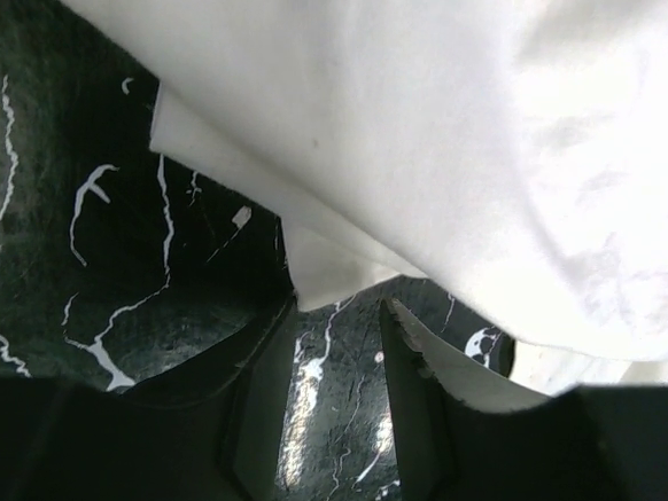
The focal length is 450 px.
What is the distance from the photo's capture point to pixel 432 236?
0.123m

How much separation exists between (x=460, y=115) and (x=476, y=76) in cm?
1.3

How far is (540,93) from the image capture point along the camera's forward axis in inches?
5.40

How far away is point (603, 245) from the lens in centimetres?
17.7

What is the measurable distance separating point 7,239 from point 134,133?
0.127 ft

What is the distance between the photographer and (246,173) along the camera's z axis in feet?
0.370

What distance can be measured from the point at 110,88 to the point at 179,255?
46 mm

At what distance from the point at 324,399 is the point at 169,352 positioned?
0.228 feet

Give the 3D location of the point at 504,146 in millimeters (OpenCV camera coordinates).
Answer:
(50, -30, 129)

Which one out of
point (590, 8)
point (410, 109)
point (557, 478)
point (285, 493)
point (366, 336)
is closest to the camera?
point (557, 478)

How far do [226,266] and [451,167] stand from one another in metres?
0.071

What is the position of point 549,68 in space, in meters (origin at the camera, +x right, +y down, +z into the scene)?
(0.066, -0.056, 0.135)

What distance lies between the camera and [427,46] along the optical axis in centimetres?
10.6

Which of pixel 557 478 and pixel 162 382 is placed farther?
pixel 162 382

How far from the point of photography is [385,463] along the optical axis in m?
0.223

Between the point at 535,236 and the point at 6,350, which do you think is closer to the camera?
the point at 6,350

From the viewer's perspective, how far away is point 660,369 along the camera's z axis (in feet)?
1.073

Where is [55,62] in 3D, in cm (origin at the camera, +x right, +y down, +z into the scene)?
(-5.9, -4.0, 9.5)

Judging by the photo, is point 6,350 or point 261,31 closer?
point 261,31

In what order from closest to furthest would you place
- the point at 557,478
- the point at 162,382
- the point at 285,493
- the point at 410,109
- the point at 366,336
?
the point at 557,478 < the point at 162,382 < the point at 410,109 < the point at 366,336 < the point at 285,493

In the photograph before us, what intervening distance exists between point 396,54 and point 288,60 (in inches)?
1.02

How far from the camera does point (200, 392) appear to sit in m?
0.072

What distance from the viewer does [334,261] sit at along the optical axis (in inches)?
5.77
